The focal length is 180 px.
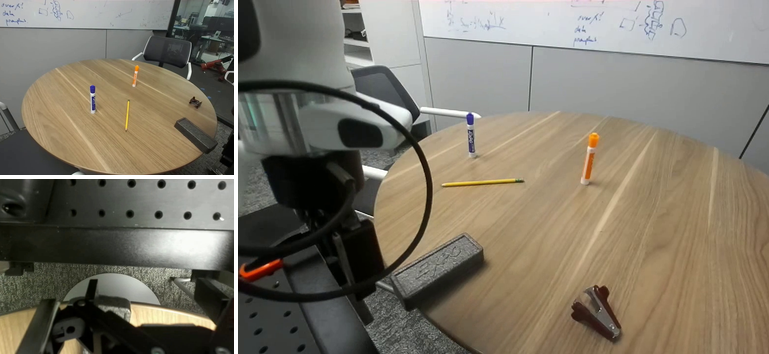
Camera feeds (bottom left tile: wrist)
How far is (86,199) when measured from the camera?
0.130 metres

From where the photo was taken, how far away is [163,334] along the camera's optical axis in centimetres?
8.9

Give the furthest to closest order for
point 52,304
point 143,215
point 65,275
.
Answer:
point 65,275 → point 143,215 → point 52,304

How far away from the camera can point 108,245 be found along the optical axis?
0.496ft

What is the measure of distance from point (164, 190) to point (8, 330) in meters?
0.263

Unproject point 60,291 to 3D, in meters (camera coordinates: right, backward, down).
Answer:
(-0.299, -0.937, 0.131)

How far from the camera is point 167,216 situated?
0.132 meters

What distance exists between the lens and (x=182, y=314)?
23.4cm

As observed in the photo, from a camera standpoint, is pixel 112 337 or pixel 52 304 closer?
pixel 112 337

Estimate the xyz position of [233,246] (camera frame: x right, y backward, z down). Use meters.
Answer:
(0.095, -0.146, -0.016)

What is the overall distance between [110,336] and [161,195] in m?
0.101

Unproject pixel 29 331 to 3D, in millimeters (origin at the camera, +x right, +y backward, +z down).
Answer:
(-43, -88, 32)

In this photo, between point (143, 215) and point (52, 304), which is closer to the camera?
point (52, 304)

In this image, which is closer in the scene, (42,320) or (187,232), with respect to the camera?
(42,320)

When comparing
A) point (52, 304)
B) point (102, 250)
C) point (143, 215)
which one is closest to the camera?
point (52, 304)

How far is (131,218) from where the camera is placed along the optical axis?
13.2 centimetres

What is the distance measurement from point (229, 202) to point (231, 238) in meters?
0.031

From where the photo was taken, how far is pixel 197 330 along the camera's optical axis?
9.3 centimetres

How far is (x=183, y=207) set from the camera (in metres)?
0.130

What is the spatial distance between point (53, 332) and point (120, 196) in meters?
0.100

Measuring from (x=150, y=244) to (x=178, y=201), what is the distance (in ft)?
0.129

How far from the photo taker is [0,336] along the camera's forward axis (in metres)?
0.249

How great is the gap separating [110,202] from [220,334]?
0.105m
